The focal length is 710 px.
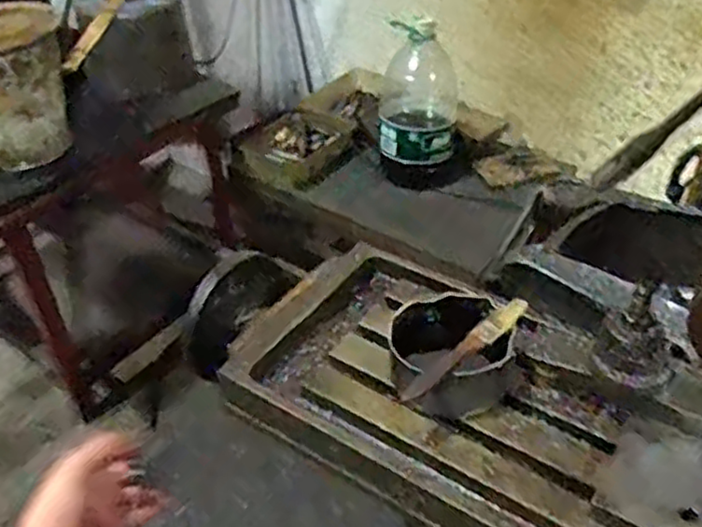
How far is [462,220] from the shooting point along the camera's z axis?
1596 mm

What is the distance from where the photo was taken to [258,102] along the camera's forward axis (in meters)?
2.32

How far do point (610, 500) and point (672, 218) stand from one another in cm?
37.4

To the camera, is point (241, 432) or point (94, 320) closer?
point (241, 432)

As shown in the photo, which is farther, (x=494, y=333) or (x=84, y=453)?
(x=494, y=333)

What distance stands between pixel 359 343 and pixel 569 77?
130.6 centimetres

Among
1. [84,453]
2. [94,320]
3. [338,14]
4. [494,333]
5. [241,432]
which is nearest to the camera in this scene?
[84,453]

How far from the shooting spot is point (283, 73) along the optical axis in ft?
7.40

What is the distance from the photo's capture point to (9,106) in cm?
125.6

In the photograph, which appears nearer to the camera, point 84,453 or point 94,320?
point 84,453

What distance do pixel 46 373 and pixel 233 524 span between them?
0.69 m

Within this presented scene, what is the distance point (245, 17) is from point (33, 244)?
0.91 m

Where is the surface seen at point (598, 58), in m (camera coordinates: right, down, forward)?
(0.585, -0.484, 1.682)

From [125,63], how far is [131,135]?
0.693 feet

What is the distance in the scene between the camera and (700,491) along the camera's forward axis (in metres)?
0.53

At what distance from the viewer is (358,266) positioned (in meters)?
0.79

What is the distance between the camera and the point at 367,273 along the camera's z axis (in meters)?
0.79

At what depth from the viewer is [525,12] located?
1.74m

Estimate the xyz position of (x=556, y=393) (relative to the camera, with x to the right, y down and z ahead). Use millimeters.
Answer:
(185, 117, 640)

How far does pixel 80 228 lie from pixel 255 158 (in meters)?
0.61

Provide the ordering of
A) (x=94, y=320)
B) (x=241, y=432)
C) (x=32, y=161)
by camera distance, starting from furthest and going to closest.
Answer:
(x=94, y=320) → (x=241, y=432) → (x=32, y=161)

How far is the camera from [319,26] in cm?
213.5

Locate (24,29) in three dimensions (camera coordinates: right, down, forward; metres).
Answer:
(-0.572, -0.410, 1.249)
